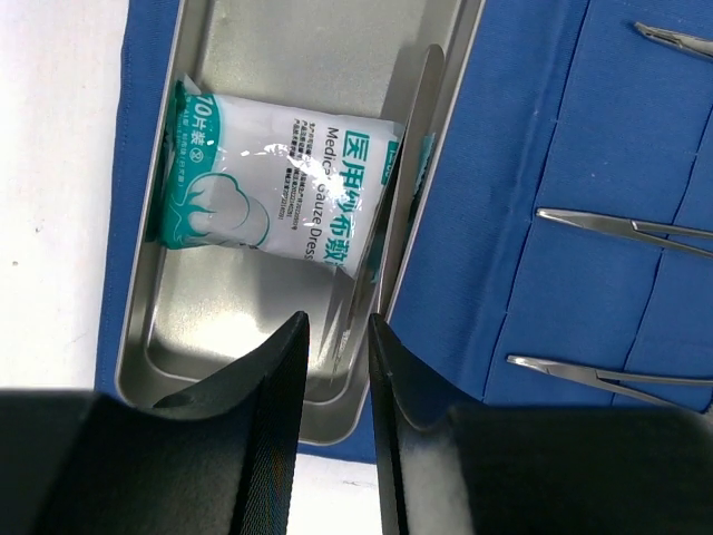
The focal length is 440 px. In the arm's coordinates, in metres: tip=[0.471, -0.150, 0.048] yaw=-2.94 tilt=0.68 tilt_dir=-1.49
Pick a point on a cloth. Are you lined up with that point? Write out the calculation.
Cloth: at (580, 114)
Going straight down, the gripper lands at: (334, 298)
Gap right in the image ≈ 0.099 m
Gap up in the image ≈ 0.075 m
Image right, in the arm's axes = (cos(yaw), sin(yaw)) = (cos(-2.94), sin(-2.94)) = (-0.980, -0.200)
Image up, in the arm's axes = (-sin(yaw), cos(yaw)) = (0.200, -0.980)
Move = gap right × image right + gap up × image up = 0.099 × (-0.980, -0.200) + 0.075 × (0.200, -0.980) = (-0.082, -0.093) m
Goal = tip + move = (0.471, -0.150) + (-0.082, -0.093) = (0.389, -0.243) m
Distance to move = √((-0.082)² + (-0.093)²) = 0.124 m
Lined up (within 0.02 m)? 0.124 ≥ 0.02, so no
